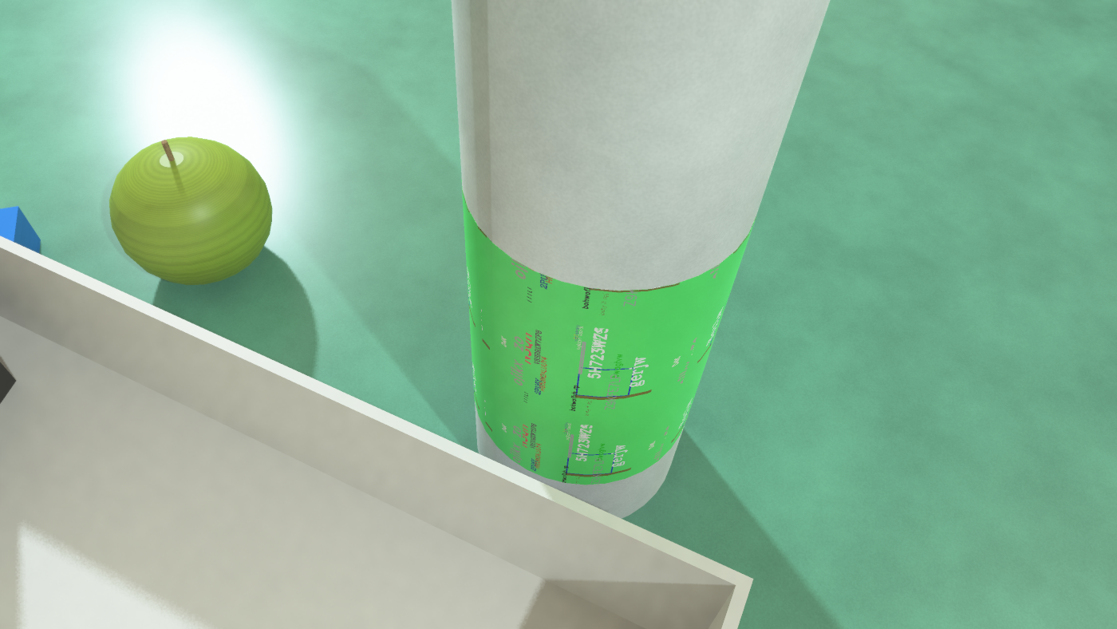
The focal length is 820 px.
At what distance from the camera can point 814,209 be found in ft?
1.510

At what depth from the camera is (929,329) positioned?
1.351 feet

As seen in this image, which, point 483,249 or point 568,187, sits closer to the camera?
point 568,187

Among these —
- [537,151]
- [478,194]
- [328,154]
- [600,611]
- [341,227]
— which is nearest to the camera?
[537,151]

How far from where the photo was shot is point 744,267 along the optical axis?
0.431 m

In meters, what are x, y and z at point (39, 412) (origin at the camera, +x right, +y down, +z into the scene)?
(-0.225, 0.042, 0.355)

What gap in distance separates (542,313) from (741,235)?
59 mm

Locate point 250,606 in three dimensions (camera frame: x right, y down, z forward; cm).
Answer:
(-11.6, 11.0, 30.9)

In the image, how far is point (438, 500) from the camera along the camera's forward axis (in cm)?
30.9

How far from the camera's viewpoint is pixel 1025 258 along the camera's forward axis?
1.462 feet

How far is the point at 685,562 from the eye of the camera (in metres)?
0.254

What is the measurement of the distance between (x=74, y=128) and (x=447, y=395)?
0.287m

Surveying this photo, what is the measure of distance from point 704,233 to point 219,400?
22.6cm

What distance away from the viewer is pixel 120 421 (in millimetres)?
354

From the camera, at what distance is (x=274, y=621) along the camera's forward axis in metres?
0.306

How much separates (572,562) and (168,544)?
0.161 m

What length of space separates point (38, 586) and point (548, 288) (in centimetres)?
24.1

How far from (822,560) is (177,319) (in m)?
0.270

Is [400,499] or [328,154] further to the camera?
[328,154]

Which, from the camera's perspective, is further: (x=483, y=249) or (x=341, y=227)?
(x=341, y=227)

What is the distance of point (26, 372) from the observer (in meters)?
0.367

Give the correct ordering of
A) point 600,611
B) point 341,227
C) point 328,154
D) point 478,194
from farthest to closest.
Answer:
point 328,154, point 341,227, point 600,611, point 478,194

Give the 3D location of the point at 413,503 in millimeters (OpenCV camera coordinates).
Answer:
(-57, 75, 323)
